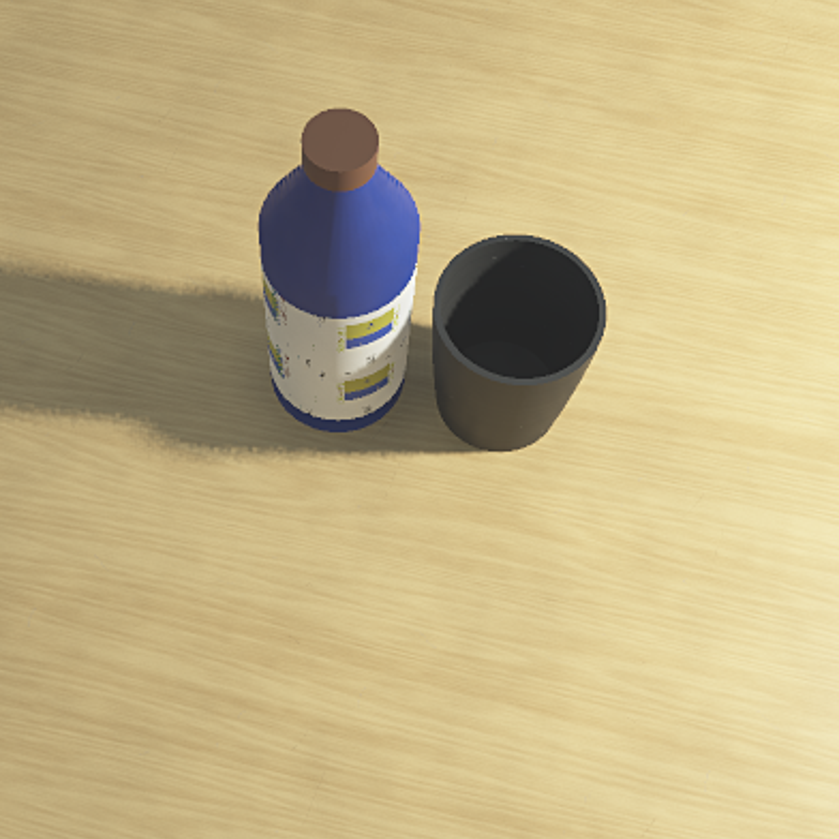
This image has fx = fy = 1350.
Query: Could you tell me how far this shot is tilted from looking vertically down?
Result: 26 deg
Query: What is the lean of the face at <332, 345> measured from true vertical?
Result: 0 deg
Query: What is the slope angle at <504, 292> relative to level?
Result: 85 deg
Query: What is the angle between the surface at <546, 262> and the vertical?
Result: 3 deg
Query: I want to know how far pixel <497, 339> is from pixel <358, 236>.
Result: 173mm
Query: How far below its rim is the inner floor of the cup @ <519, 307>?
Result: 85mm
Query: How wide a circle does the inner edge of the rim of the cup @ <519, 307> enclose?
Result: 72mm
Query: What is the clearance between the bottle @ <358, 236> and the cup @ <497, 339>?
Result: 9mm
